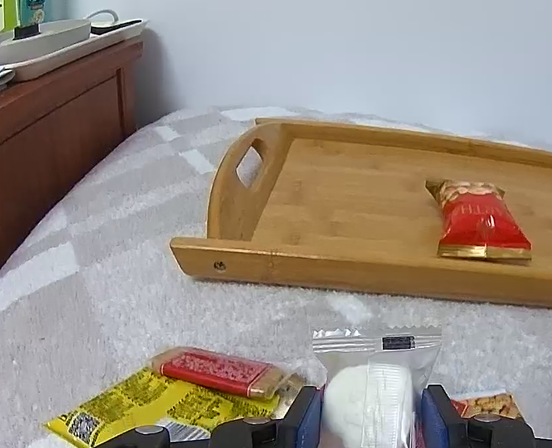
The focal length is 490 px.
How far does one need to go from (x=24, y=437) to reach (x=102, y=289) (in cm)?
12.1

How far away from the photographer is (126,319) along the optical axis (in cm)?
29.4

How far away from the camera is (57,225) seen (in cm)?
41.8

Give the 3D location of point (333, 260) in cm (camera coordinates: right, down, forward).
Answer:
(3.3, 2.1, 28.6)

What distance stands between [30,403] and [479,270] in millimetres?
274

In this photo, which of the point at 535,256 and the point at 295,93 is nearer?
the point at 535,256

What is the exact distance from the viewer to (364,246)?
329mm

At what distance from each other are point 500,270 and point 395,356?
0.508 feet

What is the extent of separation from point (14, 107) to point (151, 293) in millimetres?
241

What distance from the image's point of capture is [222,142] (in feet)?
1.794

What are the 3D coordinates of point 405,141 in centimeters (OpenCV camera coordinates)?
(13.1, -8.7, 49.4)

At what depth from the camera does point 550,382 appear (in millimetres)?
231

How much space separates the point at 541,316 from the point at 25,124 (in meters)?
0.470

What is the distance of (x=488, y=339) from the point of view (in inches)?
10.29

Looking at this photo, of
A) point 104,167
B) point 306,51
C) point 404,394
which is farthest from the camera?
point 306,51

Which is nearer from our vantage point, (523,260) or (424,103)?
(523,260)

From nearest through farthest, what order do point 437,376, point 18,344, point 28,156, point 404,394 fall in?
1. point 404,394
2. point 437,376
3. point 18,344
4. point 28,156

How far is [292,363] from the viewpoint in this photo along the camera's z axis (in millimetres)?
254

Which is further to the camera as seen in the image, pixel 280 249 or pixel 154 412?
pixel 280 249

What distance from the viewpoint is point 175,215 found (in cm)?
40.0

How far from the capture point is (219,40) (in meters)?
0.706

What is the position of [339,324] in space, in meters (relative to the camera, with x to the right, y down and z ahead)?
(0.036, 0.057, 0.277)

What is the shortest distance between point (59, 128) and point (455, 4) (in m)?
0.537
